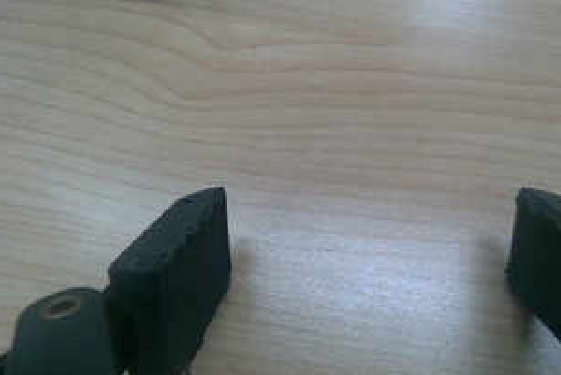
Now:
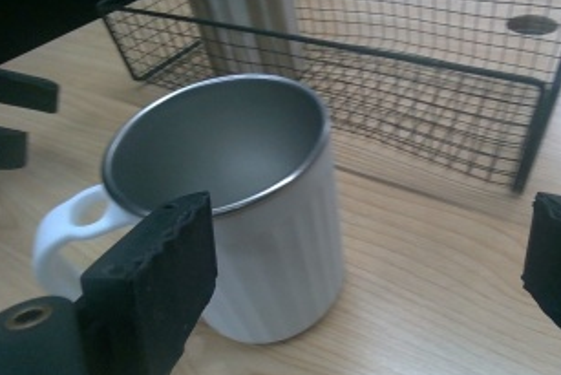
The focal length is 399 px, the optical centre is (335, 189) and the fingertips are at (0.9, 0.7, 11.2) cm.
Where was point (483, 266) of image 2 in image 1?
[137, 70]
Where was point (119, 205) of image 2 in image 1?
out of view
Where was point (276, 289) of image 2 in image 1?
out of view
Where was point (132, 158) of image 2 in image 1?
out of view
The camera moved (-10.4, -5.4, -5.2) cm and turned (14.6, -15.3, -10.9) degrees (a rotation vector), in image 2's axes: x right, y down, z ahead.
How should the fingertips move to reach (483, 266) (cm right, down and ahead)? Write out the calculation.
In image 1: (137, 70)
Lens distortion: small
Without the rotation = (137, 70) rotated by (-14.6, 15.3, 10.9) degrees = (276, 159)
Disparity in x = 276 - 483 = -207 px
Pixels from centre = 276 - 335 = -59 px
Depth = (focal length × move right - pixels from centre × move ahead) / disparity = (399 × (-10.4) - (-59) × (-5.2)) / (-207) = (-4149.6 - 306.8) / (-207) = -4456.4 / (-207) = 21.5 cm
Right of the camera = (x - centre x) × depth / focal length = (483 - 335) × 21.5 / 399 = 8.0 cm
Down from the camera = (y - centre y) × depth / focal length = (266 - 189) × 21.5 / 399 = 4.1 cm
From the fingertips = (right, down, depth) - fingertips = (8.0, 4.1, 21.5) - (0.9, 0.7, 11.2) = (7.1, 3.4, 10.3) cm
If I closed now, would that point be between the fingertips? no
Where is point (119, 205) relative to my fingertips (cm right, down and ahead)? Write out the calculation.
In image 1: out of view, so can't triangulate
Depth by eye ≈ 13.6 cm
Right of the camera = (x - centre x) × depth / focal length = (119 - 335) × 13.6 / 399 = -7.4 cm
Down from the camera = (y - centre y) × depth / focal length = (205 - 189) × 13.6 / 399 = 0.5 cm
From the fingertips = (right, down, depth) - fingertips = (-7.4, 0.5, 13.6) - (0.9, 0.7, 11.2) = (-8.3, -0.2, 2.4) cm
If I closed now, would that point be between the fingertips? no
